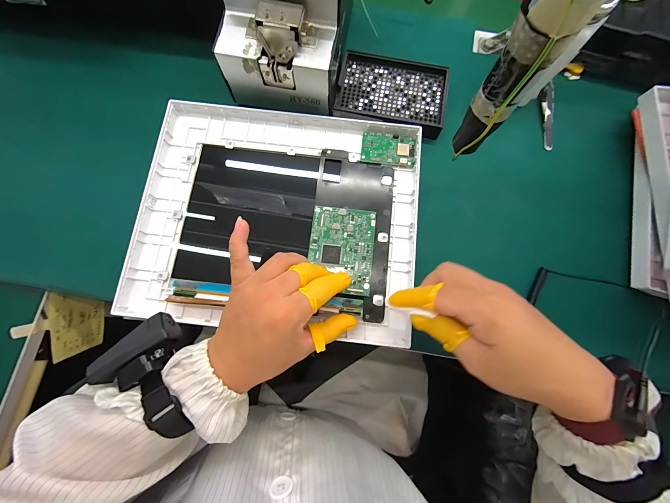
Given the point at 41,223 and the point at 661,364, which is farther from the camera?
the point at 41,223

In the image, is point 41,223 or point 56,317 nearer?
point 56,317

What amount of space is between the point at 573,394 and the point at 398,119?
0.318 m

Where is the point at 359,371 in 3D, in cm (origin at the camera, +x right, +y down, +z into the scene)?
(3.8, 19.2, 45.7)

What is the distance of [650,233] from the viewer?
12.56 inches

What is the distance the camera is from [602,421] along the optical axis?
0.617 ft

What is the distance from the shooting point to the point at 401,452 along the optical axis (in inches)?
17.12

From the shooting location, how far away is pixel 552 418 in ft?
0.724

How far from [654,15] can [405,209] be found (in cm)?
46.9

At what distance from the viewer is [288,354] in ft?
0.790

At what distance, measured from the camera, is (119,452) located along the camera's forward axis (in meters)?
0.219

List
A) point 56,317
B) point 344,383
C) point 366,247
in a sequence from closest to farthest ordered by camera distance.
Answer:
point 366,247, point 56,317, point 344,383

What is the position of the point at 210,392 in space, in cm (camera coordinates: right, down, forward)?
(-10.0, 11.4, 23.1)

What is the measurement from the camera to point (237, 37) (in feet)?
0.987

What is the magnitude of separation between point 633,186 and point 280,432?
50.4 cm

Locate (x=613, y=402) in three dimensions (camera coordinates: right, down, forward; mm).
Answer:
(186, 101, 191)

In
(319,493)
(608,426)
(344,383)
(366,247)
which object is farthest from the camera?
(344,383)

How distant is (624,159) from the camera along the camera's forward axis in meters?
0.362

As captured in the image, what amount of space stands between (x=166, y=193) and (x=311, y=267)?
0.224 metres

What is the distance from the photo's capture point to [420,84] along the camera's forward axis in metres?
0.370

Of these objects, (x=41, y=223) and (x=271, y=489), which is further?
(x=41, y=223)

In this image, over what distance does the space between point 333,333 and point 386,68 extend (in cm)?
34.1

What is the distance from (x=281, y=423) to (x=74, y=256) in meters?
0.874
